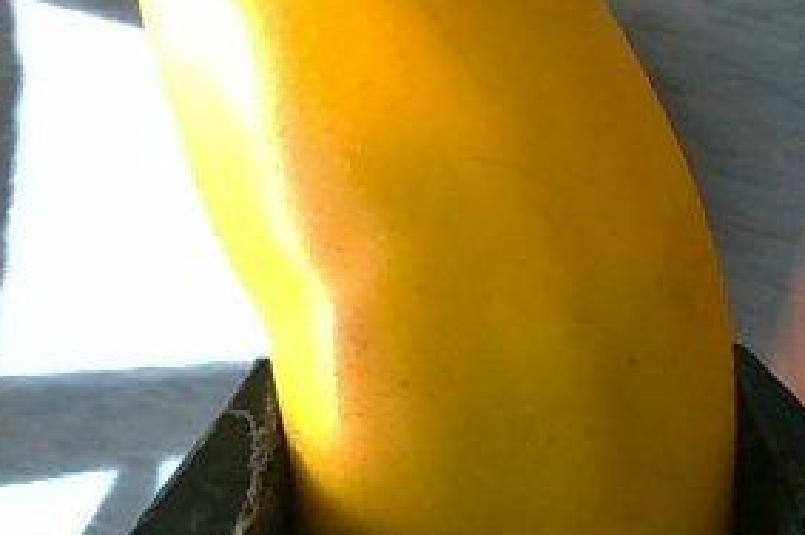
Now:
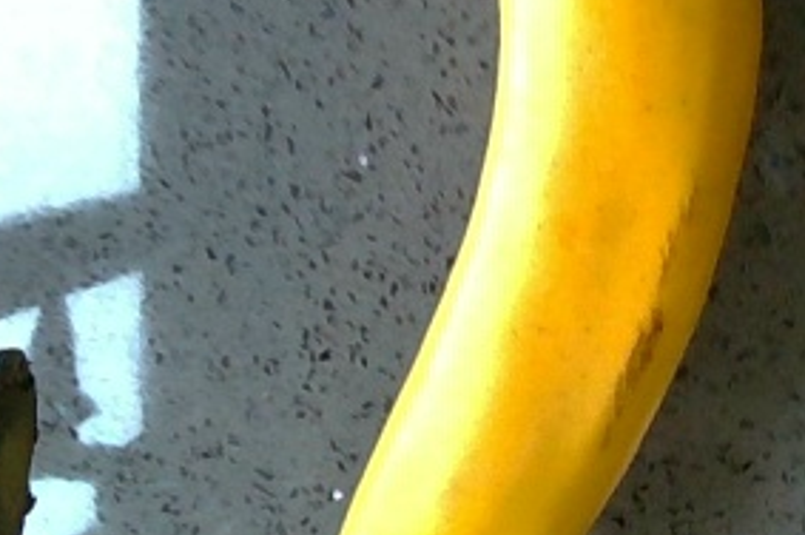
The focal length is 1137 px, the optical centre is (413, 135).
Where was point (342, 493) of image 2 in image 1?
out of view
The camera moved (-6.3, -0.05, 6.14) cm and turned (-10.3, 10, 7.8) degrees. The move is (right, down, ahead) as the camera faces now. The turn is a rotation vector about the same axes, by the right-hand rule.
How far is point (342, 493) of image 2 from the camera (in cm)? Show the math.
Same point in image 1: out of view, so can't triangulate
Depth by eye: about 22.3 cm
